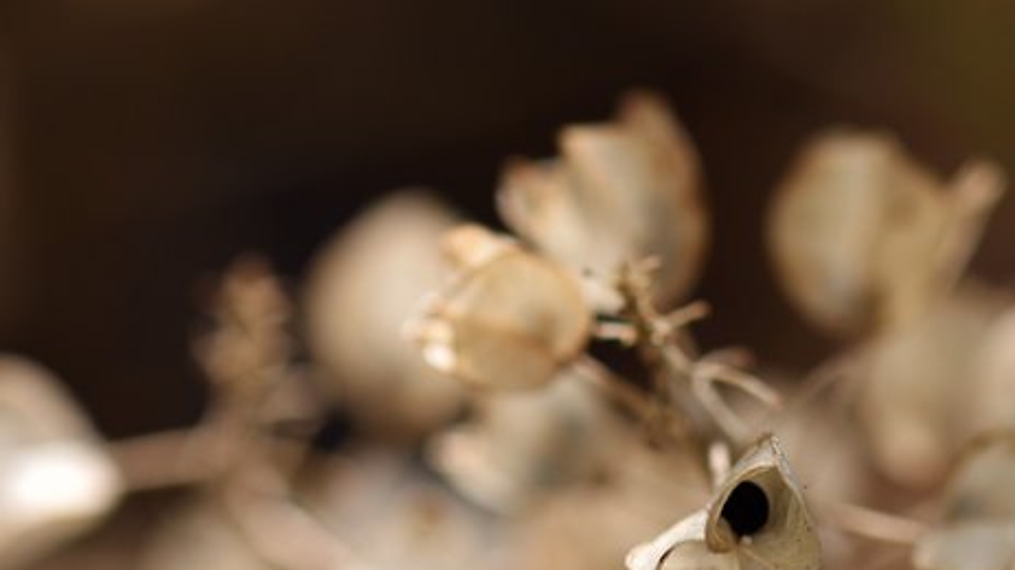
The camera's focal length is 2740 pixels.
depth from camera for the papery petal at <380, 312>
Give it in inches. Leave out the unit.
6.6
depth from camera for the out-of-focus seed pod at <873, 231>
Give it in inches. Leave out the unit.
5.5
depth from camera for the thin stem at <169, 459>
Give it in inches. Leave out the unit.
6.8
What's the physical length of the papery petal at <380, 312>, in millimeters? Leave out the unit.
14
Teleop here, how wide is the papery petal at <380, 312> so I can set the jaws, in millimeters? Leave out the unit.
9
